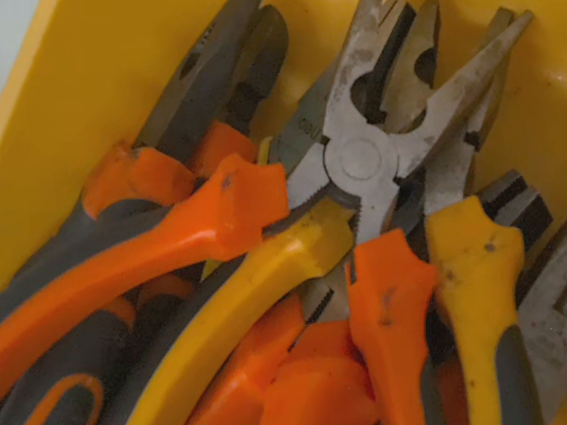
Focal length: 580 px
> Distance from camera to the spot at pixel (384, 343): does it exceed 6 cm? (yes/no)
yes
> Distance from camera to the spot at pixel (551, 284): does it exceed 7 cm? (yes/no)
yes
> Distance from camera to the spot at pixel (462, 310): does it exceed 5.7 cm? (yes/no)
yes
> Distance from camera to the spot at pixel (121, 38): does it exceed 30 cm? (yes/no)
no
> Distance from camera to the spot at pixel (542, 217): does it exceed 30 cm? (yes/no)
no
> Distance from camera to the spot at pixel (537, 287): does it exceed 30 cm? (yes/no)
no
